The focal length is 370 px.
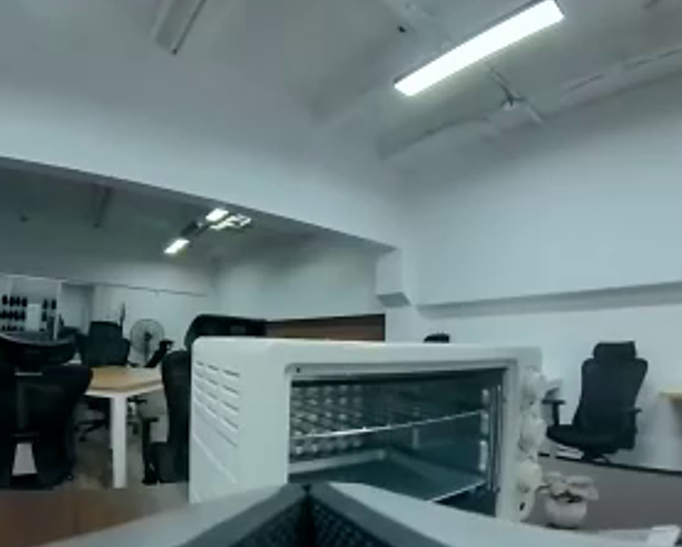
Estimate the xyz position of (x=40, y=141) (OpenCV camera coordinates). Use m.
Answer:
(-1.911, -0.894, 1.868)

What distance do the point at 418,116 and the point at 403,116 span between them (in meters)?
0.15

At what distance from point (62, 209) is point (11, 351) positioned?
3.44m

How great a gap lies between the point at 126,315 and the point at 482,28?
4.25 metres

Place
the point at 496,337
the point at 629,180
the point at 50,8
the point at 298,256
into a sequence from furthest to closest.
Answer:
the point at 298,256
the point at 496,337
the point at 629,180
the point at 50,8

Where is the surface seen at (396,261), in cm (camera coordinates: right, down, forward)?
(58.9, -13.1, 395.4)

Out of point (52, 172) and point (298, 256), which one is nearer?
point (52, 172)

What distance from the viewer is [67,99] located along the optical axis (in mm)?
1999

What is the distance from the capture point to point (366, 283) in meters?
4.39

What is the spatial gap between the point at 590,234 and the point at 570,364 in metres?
1.05

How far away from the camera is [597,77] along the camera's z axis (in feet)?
8.00

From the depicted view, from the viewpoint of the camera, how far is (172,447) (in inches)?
50.14

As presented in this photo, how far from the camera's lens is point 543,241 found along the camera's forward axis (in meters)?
3.00

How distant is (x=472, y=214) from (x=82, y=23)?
12.127 ft

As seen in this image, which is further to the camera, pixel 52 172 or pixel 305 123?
pixel 305 123

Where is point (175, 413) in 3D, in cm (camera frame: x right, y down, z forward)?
(-61.0, 52.6, 123.6)

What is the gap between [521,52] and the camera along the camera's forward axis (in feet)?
8.51

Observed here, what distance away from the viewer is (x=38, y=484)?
3.570 feet

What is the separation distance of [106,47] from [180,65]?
598 millimetres

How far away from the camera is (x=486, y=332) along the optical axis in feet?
11.06

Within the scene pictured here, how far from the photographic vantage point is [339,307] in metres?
4.63

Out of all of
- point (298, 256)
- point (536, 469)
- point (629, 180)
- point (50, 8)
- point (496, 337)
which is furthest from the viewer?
point (298, 256)

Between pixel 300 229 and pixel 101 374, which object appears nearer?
pixel 101 374
